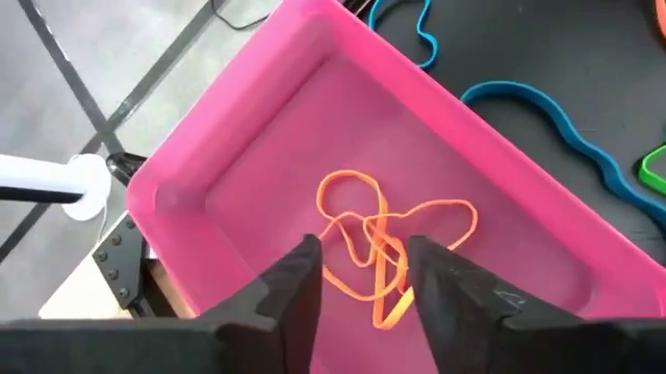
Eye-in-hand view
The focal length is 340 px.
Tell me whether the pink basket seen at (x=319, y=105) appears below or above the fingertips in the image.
In the image, the pink basket seen at (x=319, y=105) is above the fingertips.
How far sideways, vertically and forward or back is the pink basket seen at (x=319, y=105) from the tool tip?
Should be 23 mm left, 29 mm up and 164 mm forward.
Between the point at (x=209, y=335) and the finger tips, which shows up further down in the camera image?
In the camera image, the point at (x=209, y=335) appears further down.
